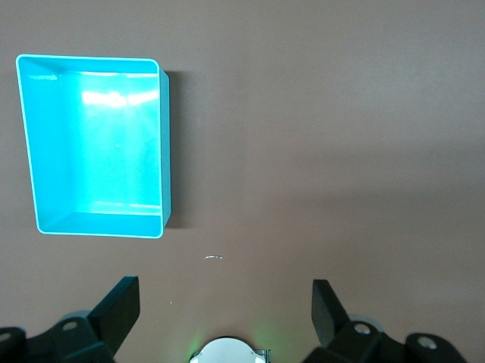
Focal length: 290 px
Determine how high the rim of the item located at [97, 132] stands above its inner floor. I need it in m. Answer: 0.097
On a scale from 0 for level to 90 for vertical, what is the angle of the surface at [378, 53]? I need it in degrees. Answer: 0
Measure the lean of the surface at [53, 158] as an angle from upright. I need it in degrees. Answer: 3
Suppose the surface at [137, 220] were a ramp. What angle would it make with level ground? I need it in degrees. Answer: 84
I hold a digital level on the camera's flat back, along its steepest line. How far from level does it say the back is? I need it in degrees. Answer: 12
